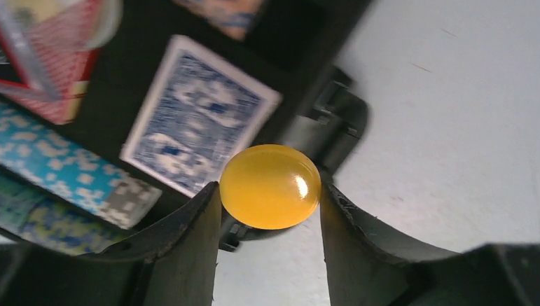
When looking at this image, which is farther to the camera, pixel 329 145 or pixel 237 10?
pixel 329 145

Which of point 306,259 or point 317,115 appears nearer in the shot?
point 317,115

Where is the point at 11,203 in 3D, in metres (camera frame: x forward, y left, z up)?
(0.214, 0.182, -0.036)

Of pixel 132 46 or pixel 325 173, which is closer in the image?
pixel 132 46

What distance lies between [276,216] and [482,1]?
0.203m

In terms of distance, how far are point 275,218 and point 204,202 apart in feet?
0.169

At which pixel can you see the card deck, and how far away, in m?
[199,116], 0.184 m

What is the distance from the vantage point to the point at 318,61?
6.82 inches

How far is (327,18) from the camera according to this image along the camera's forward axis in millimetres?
167

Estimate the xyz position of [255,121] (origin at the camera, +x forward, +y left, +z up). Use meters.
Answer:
(0.185, 0.009, 0.019)

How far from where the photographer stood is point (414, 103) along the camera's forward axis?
9.02 inches

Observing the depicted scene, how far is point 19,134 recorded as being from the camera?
19.4 centimetres

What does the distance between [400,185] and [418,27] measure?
0.124 meters

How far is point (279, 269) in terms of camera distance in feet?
0.968

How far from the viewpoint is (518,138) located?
0.231 meters

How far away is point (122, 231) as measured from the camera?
230 millimetres

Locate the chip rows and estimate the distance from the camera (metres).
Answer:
[61,165], 0.196 metres

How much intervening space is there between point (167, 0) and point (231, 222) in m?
0.149

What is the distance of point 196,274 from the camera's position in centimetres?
8.9
